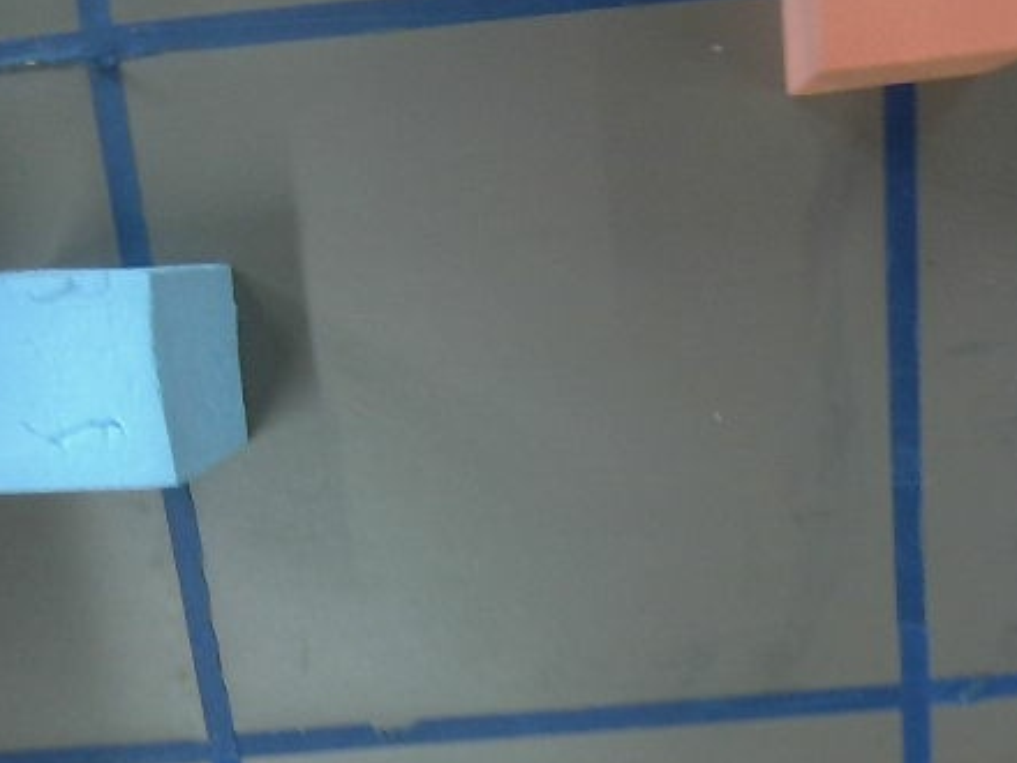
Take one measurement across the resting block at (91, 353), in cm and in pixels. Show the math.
Physical span: about 5.9 cm
Endpoints: (86, 271), (100, 488)
Span in the image = sqrt((100 - 86)^2 + (488 - 271)^2) = 217 px
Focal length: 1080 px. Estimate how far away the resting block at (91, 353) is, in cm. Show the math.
Distance = focal length * physical span / span in the image = 1080 * 5.9 / 217 = 29.4 cm
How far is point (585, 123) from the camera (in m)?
0.331
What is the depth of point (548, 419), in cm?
35.2
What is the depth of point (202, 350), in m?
0.322
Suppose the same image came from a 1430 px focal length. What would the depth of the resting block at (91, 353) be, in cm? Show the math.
Distance = focal length * physical span / span in the image = 1430 * 5.9 / 217 = 38.9 cm
